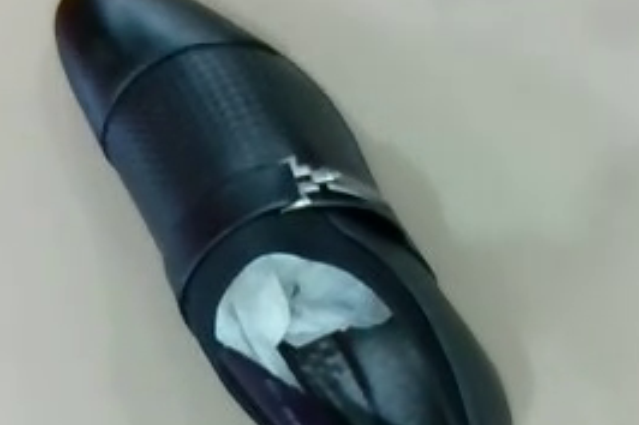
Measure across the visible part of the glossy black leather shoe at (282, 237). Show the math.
Real size ≈ 7.9 cm
Edges: (179, 300), (372, 184)
Size in the image = sqrt((372 - 179)^2 + (300 - 184)^2) = 225 px
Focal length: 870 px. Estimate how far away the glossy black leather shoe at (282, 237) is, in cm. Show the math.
Depth = focal length * real size / size in the image = 870 * 7.9 / 225 = 30.5 cm
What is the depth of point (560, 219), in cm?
35.3
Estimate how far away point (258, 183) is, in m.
0.299
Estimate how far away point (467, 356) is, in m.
0.305
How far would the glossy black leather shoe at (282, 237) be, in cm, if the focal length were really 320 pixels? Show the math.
Depth = focal length * real size / size in the image = 320 * 7.9 / 225 = 11.2 cm
